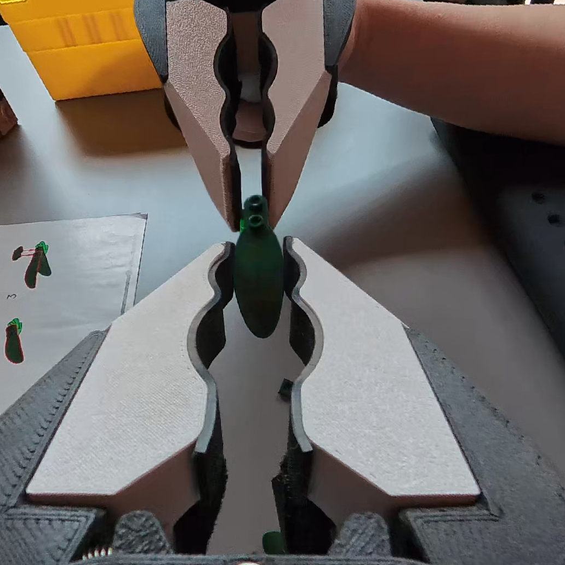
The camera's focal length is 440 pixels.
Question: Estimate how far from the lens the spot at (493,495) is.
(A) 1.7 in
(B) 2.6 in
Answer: B

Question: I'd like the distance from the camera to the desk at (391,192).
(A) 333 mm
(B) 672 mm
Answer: A

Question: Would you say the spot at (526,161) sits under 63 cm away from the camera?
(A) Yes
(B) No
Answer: A

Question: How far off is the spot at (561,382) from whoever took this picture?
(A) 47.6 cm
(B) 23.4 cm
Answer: B

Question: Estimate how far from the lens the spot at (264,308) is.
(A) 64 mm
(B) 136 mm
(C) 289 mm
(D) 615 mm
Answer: B

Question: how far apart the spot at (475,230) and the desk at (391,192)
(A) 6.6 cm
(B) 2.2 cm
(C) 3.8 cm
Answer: A

